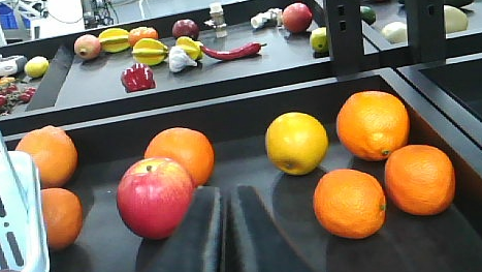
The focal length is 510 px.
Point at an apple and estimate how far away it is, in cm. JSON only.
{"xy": [155, 189], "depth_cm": 59.5}
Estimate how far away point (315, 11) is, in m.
1.420
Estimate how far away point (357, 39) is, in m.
0.836
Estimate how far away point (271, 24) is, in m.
1.529
